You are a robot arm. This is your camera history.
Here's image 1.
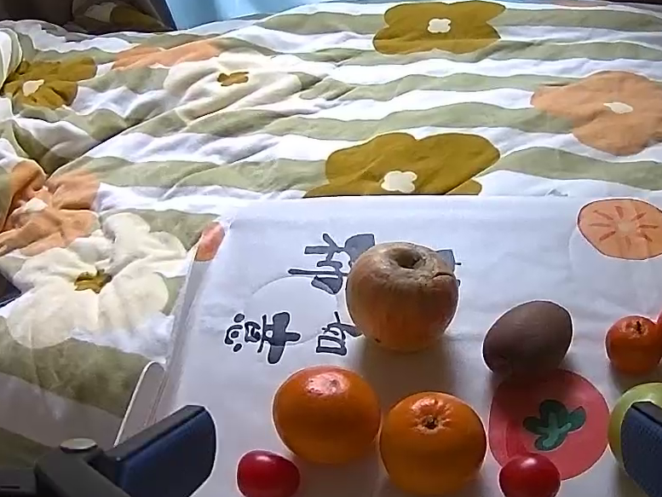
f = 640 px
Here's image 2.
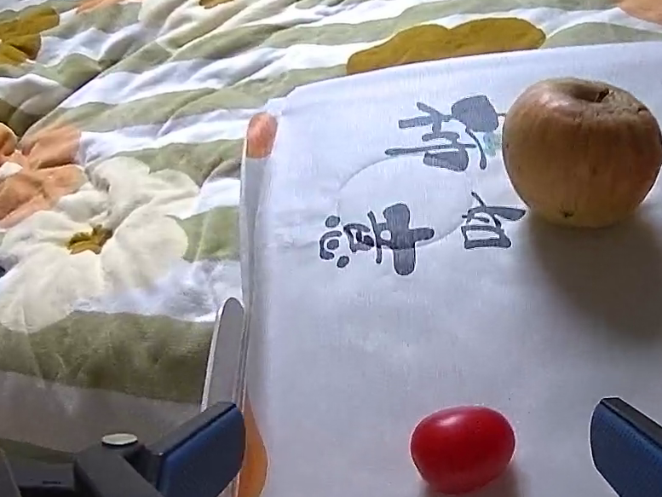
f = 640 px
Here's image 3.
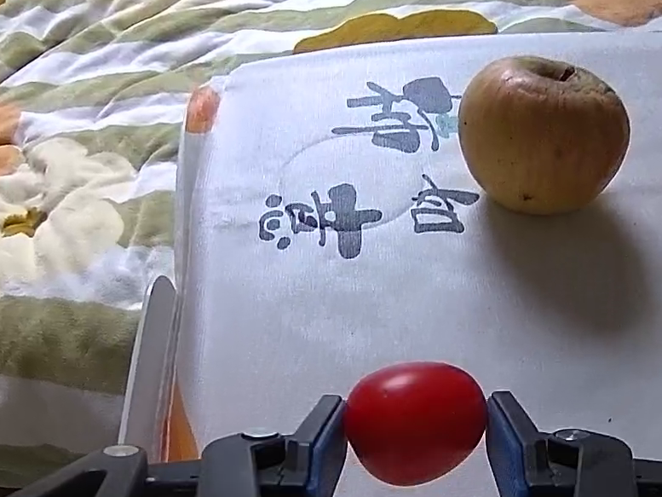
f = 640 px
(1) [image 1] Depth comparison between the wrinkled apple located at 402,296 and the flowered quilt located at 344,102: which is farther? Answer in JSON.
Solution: {"result": "flowered quilt"}
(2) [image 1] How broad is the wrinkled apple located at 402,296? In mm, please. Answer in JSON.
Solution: {"result_mm": 73}
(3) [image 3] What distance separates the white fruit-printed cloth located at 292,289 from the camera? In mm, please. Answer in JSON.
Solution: {"result_mm": 258}
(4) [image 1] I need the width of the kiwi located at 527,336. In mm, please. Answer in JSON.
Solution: {"result_mm": 57}
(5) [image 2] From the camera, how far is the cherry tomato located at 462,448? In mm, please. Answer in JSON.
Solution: {"result_mm": 206}
